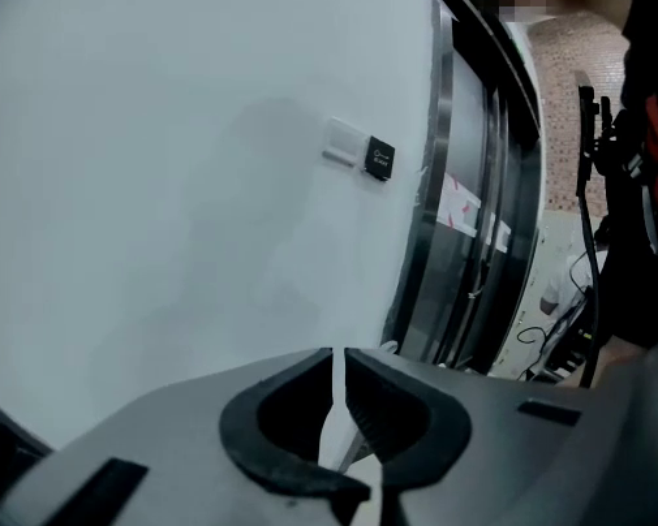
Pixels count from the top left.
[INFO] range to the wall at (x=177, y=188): 10.4 in.
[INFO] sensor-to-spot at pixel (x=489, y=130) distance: 38.3 in.
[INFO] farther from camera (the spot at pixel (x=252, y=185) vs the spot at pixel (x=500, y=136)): The spot at pixel (x=500, y=136).
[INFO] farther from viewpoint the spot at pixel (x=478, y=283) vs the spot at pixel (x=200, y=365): The spot at pixel (x=478, y=283).
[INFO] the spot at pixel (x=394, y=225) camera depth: 19.6 in.
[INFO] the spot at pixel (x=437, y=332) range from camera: 47.0 in.
